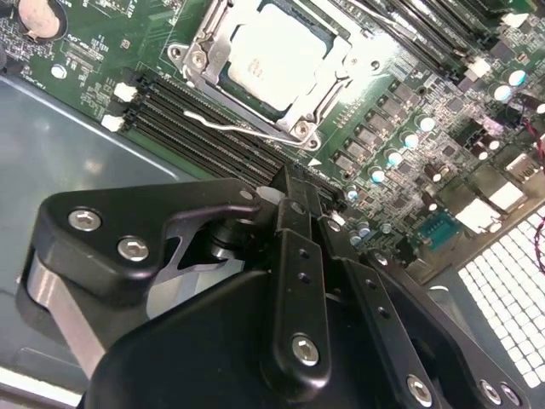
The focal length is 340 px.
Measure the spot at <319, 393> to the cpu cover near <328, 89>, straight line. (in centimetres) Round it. 16 cm.
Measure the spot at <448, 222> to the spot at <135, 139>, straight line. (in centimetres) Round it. 21 cm.
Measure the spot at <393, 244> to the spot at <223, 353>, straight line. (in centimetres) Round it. 21 cm.
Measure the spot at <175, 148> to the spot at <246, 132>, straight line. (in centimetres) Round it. 5 cm.
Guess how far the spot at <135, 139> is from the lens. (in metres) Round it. 0.21 m.
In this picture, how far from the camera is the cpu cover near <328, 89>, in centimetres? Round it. 19 cm.
